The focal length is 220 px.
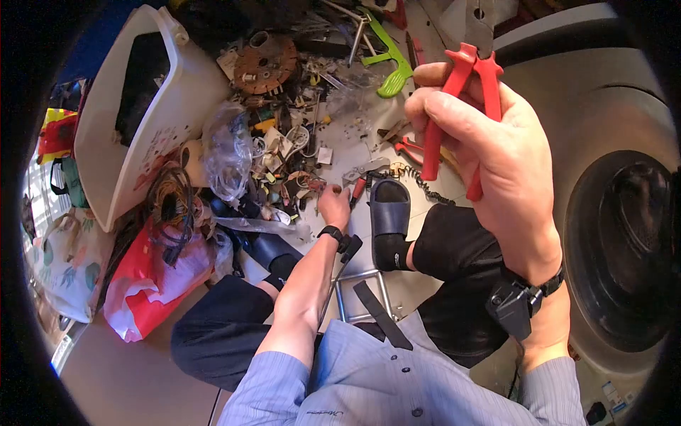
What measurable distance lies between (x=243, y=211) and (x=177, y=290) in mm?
297

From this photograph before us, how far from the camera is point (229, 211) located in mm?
562

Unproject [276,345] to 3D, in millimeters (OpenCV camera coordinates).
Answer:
(-109, 175, 255)

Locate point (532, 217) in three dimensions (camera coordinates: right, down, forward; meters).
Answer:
(0.109, -0.002, 0.101)

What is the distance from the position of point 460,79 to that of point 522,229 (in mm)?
105

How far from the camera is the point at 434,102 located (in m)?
0.11

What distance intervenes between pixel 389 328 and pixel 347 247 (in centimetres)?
19.6

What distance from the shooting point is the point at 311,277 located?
14.58 inches

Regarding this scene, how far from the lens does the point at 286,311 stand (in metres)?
0.31

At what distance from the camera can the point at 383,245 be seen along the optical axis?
0.57 metres

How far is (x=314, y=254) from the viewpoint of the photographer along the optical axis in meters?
0.42

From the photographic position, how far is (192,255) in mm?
475

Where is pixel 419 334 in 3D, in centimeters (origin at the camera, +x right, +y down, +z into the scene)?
(12.2, 21.4, 35.8)

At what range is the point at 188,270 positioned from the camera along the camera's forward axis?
441 millimetres

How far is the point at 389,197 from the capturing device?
1.888ft
